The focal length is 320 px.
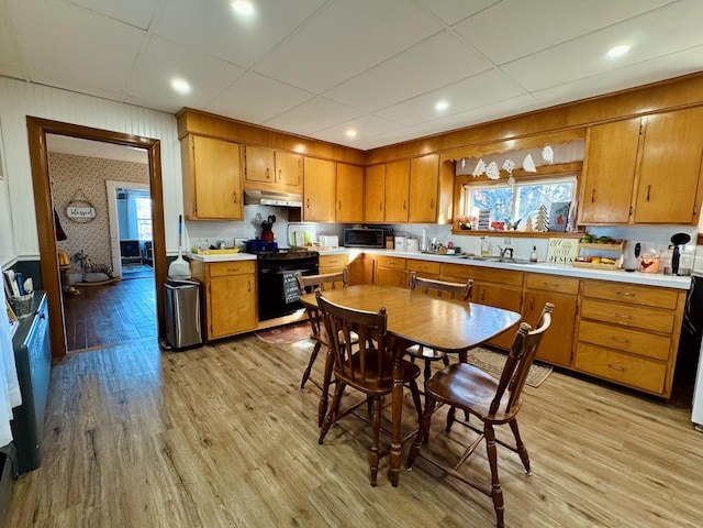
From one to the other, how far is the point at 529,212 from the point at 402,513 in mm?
3383

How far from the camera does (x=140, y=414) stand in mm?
2248

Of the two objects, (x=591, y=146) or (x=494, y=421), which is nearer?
(x=494, y=421)

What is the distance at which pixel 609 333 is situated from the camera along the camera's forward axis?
2.67 metres

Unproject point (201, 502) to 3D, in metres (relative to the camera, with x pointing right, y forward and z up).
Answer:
(-0.73, 1.57, -1.16)

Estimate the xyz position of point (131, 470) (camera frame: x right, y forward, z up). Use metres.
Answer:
(-1.20, 1.76, -1.13)

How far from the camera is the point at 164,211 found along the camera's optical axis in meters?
3.57

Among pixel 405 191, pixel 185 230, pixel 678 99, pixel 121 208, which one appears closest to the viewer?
pixel 678 99

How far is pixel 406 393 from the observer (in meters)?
2.55

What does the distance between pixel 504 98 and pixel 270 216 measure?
297 cm

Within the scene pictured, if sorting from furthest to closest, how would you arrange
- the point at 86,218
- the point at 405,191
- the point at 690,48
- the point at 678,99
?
the point at 86,218 → the point at 405,191 → the point at 678,99 → the point at 690,48

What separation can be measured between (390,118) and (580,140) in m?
1.91

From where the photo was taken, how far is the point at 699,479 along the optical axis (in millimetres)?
1756

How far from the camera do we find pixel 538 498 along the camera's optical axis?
162 centimetres

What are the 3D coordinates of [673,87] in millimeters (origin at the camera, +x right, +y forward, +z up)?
(2498, 2490, 1366)

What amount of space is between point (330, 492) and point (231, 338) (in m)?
2.43

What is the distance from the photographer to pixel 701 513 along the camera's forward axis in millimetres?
1542

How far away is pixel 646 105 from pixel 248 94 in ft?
11.0

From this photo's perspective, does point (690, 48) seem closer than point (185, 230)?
Yes

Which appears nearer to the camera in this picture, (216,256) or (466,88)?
(466,88)

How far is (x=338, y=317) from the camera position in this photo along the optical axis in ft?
5.53

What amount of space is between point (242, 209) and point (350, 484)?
309 cm

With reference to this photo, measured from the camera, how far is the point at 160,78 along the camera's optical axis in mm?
2621
